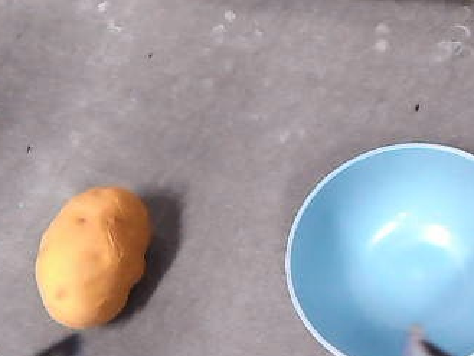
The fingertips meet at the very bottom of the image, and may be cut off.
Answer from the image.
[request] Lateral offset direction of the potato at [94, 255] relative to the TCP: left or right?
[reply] left
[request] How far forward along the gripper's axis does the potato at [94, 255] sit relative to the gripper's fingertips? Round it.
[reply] 0.24 m
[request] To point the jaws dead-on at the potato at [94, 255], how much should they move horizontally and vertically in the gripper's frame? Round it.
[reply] left: 0.09 m and down: 0.09 m
